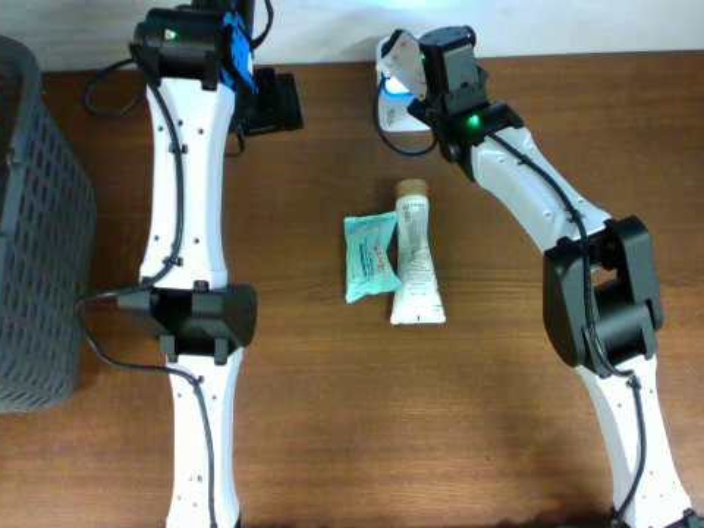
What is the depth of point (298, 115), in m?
0.765
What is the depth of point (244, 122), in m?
0.729
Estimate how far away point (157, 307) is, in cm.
63.1
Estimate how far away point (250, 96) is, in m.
0.689
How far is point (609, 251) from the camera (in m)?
0.617
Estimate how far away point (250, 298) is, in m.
0.656
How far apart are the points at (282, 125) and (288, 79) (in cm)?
6.3
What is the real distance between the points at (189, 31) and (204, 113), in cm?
6.8
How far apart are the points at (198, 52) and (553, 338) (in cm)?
41.1
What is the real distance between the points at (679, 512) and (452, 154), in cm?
43.5
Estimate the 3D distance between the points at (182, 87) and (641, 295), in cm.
43.6
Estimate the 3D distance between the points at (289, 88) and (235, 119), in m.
0.088
